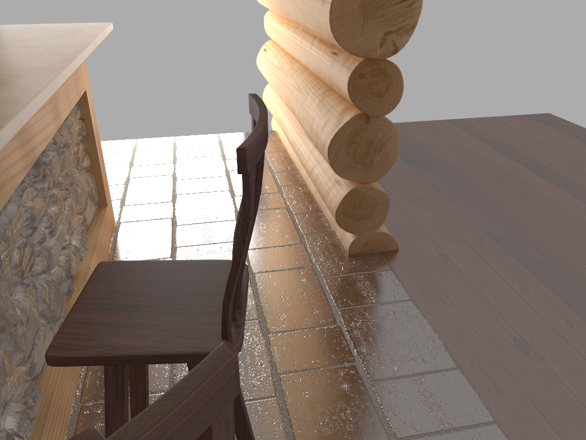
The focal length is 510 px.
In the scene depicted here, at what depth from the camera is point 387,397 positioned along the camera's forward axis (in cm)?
210

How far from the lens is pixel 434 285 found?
282 centimetres

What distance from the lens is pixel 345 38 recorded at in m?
2.43

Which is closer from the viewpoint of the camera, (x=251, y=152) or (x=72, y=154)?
(x=251, y=152)

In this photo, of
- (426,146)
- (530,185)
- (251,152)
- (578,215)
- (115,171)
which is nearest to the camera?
(251,152)

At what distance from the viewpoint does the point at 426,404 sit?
6.77 ft

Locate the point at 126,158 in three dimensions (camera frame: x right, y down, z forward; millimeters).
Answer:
(-1514, -555, 4622)

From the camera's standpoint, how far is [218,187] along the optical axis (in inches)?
159

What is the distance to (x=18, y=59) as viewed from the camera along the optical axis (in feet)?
6.64

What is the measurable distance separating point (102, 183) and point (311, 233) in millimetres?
1365

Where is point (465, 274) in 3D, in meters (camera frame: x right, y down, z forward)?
(0.99, 0.31, 2.91)

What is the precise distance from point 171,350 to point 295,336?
1.39m

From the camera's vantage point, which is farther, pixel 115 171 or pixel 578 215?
pixel 115 171

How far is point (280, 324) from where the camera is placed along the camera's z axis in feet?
8.26

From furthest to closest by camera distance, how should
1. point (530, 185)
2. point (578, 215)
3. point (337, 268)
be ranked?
1. point (530, 185)
2. point (578, 215)
3. point (337, 268)

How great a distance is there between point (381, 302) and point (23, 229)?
5.63 ft

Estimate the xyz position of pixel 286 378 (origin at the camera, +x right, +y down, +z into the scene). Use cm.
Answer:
(-3, 68, 219)

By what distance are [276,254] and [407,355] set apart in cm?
110

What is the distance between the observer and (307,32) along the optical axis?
3.59 meters

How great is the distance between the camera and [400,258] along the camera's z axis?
10.1 feet

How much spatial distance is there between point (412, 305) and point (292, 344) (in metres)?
0.70

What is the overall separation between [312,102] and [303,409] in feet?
6.30

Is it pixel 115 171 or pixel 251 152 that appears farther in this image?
pixel 115 171
